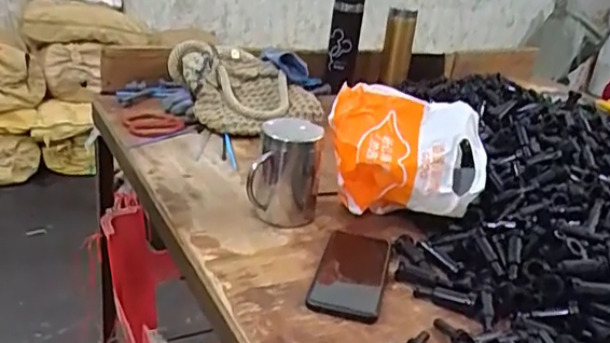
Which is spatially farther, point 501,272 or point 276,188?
point 276,188

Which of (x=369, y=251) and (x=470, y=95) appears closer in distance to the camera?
(x=369, y=251)

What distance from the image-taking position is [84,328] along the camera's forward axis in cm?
156.7

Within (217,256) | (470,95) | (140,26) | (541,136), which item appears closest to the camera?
(217,256)

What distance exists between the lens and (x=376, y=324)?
60.7 cm

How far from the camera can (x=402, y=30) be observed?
129.4 centimetres

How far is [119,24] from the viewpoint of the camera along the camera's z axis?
2.255 metres

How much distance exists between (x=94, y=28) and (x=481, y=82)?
162.9 centimetres

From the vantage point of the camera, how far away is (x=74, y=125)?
2.213 metres

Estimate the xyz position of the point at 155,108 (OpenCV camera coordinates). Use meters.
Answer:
(-0.259, -0.109, 1.070)

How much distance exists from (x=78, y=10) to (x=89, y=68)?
29.6 cm

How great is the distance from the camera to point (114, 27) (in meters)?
2.337

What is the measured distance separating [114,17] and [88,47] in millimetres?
157

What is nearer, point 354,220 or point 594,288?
point 594,288

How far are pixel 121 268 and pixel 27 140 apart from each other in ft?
4.000

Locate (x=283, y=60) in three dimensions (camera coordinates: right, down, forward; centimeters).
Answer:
(-3.8, -20.0, 112.1)

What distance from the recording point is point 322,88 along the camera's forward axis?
1280 millimetres

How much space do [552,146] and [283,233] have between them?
46.3cm

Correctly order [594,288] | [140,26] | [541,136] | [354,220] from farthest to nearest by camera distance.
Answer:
[140,26] > [541,136] > [354,220] > [594,288]

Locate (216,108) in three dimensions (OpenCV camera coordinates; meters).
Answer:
(-0.147, -0.104, 1.023)

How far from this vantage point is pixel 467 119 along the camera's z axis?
0.778 meters

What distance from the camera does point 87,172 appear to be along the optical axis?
7.598 feet

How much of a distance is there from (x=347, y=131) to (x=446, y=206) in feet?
0.498
